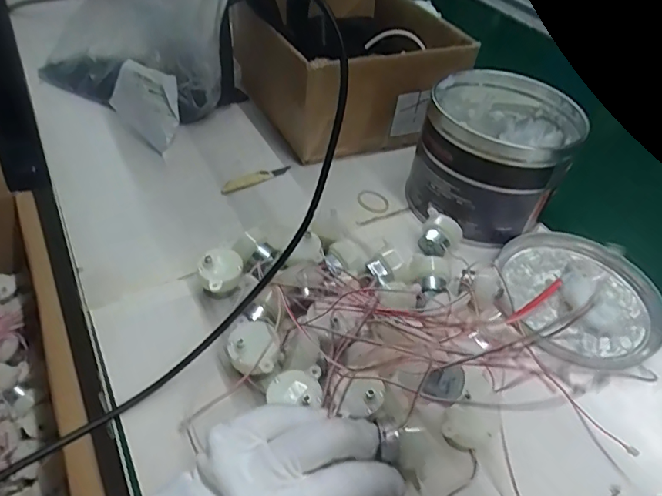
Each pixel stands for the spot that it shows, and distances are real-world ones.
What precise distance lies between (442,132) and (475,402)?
220mm

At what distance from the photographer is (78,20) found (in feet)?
1.859

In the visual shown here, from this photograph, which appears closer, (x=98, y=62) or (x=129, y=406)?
(x=129, y=406)

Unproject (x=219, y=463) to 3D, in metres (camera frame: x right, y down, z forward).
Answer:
(-0.052, 0.101, 0.230)

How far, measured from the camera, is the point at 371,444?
0.264 metres

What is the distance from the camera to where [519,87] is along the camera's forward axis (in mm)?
427

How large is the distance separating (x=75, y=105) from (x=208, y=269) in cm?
30.3

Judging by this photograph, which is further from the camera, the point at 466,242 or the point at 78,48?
the point at 78,48

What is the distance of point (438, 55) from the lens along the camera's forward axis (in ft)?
1.519

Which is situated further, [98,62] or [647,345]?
[98,62]

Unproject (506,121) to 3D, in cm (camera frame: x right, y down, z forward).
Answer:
(17.0, -12.3, 47.4)

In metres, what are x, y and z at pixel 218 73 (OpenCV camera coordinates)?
(-0.114, -0.178, 0.500)

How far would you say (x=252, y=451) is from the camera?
240mm

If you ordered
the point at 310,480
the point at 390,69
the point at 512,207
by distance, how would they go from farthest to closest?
the point at 390,69, the point at 512,207, the point at 310,480

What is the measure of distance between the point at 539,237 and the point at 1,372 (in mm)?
526

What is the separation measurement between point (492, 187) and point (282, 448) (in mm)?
272

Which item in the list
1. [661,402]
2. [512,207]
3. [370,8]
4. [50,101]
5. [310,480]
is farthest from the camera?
[370,8]

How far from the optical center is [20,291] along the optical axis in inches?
22.34

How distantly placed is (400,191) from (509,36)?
1078mm

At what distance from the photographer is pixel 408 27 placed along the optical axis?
1.789 feet

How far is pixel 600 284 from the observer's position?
15.93 inches

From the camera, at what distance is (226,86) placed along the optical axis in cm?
52.0

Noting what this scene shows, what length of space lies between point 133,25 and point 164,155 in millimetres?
179
